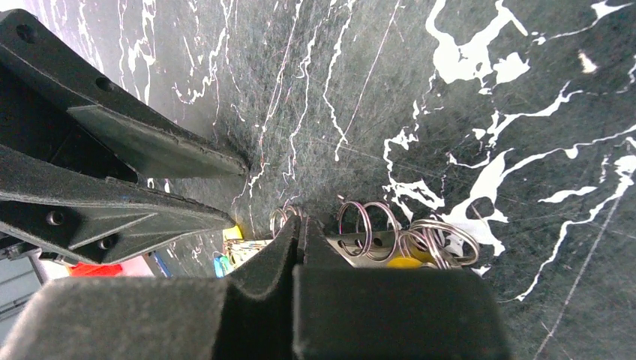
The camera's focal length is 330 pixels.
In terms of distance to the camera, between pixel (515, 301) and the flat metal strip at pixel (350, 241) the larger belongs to the flat metal strip at pixel (350, 241).
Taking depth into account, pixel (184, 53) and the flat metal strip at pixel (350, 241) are 14.8 centimeters apart.
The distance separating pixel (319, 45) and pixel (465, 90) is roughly 5.7 centimeters.
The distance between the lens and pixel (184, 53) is 19.3 centimeters.
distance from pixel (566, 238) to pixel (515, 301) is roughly 2.8 centimeters
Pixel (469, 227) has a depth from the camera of 10.5 centimeters.
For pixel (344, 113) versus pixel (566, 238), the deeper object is pixel (344, 113).
